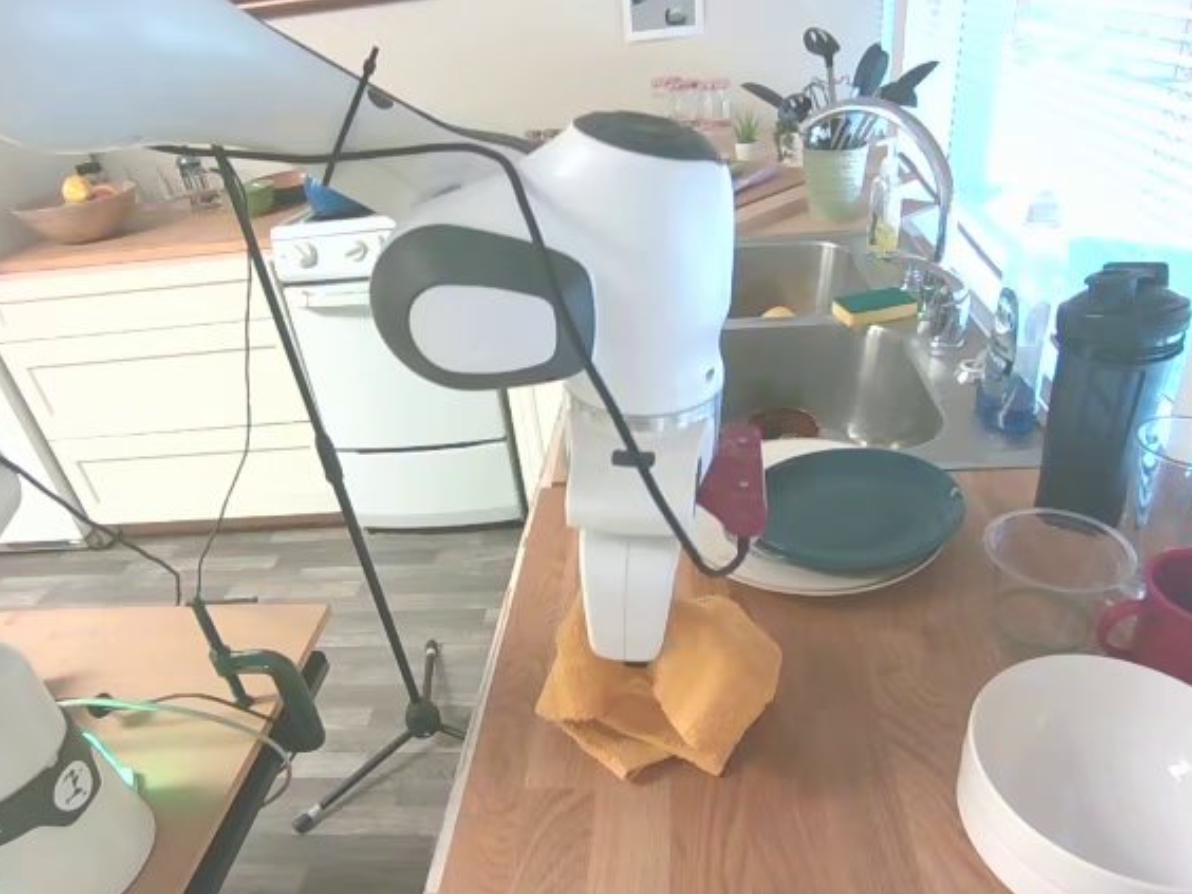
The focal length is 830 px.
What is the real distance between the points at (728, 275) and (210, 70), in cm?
26.9
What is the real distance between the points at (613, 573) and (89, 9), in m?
0.33
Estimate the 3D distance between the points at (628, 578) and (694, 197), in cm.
18.2
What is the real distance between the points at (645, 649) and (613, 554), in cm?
5.8
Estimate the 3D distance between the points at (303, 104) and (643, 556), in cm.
30.0
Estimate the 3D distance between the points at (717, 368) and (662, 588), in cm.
11.7
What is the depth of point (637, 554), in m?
0.41
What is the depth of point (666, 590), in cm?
41.3
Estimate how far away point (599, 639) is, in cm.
43.2
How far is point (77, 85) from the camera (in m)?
0.35
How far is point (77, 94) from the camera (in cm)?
35.2
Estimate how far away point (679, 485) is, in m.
0.41
